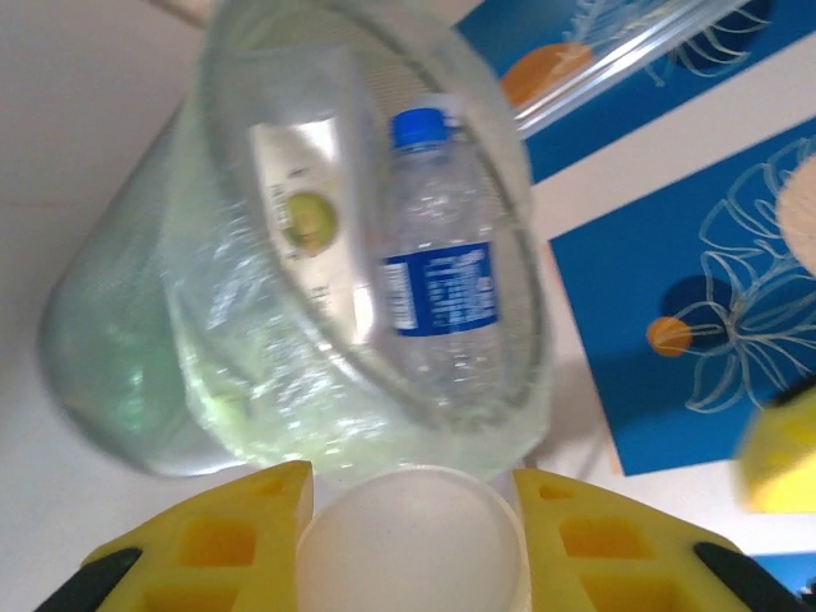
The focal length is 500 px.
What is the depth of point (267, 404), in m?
0.187
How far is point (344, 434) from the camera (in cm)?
18.3
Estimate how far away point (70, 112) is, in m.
0.442
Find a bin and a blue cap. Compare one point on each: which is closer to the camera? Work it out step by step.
Bin: pixel (115, 344), depth ≈ 30.7 cm
Blue cap: pixel (420, 128), depth ≈ 25.1 cm
Comparison: 25.1 < 30.7
Closer: blue cap
